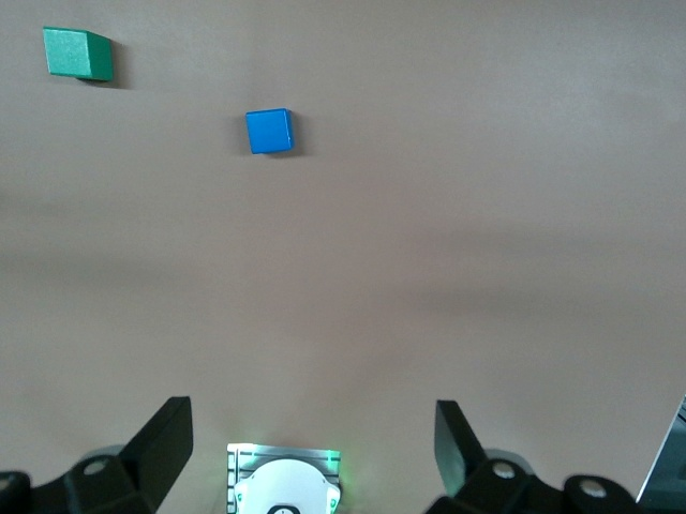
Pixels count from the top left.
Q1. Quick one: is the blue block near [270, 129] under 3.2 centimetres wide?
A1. No.

